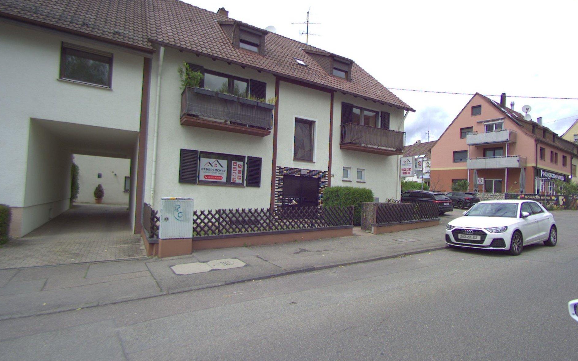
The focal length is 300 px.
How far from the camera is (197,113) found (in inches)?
434

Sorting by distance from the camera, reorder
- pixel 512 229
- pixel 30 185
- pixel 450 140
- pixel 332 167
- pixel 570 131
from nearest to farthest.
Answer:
pixel 512 229 < pixel 30 185 < pixel 332 167 < pixel 450 140 < pixel 570 131

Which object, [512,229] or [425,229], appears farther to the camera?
[425,229]

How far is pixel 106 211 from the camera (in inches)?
671

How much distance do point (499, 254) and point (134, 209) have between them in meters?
11.4

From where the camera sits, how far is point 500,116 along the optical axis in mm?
34237

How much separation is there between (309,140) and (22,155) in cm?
1078

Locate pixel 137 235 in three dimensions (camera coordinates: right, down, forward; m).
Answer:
(-5.14, 1.79, 10.22)

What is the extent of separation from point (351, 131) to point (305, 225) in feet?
17.7

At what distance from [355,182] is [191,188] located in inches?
333

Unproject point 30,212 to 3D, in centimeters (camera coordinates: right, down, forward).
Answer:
(-898, 106, 1051)

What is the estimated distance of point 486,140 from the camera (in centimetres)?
3328

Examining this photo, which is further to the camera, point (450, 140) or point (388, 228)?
point (450, 140)

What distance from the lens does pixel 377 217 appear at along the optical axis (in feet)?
38.2

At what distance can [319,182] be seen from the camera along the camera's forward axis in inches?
585

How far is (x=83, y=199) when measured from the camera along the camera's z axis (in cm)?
2310

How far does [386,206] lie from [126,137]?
11318mm

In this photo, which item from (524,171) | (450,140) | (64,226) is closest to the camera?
(64,226)

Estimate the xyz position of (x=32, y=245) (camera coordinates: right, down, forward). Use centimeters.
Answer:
(-699, 171, 824)

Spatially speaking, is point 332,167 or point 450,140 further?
point 450,140

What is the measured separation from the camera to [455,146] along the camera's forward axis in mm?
38115

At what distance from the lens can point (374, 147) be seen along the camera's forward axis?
15.5 m

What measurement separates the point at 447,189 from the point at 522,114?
13779mm
